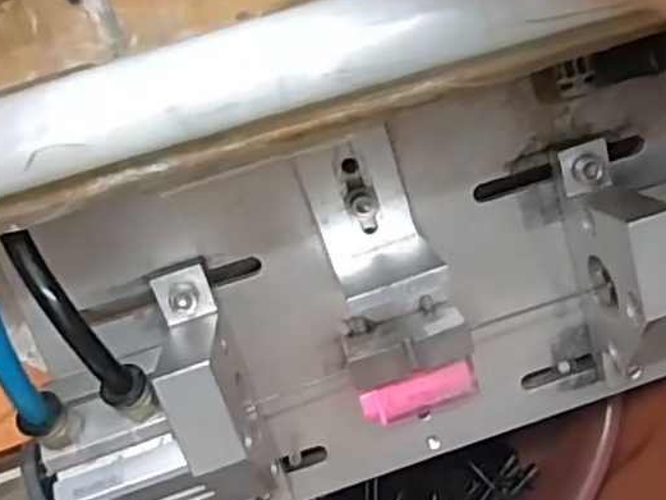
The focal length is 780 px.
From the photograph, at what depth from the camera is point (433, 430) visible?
1.133ft

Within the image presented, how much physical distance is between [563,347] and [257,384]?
135 millimetres

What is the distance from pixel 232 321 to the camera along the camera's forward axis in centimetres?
32.4

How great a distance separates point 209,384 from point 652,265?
157mm

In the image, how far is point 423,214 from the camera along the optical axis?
32.2 centimetres

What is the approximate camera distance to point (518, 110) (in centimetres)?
31.6

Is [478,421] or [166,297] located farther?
[478,421]

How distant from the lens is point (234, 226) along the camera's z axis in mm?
318

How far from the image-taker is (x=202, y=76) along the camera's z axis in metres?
0.22

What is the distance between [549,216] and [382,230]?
72 mm

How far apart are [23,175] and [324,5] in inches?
3.71

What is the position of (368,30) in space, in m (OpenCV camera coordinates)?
(0.011, -0.061, 0.220)

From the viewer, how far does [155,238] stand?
1.058ft

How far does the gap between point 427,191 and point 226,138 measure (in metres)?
0.11

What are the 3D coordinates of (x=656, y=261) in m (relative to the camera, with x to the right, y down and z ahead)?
(0.113, 0.004, 0.264)

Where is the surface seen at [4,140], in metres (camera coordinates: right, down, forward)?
(-0.088, -0.029, 0.223)

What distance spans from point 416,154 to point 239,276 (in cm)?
8.7

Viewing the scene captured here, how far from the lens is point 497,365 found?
344mm

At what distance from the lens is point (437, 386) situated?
315 millimetres
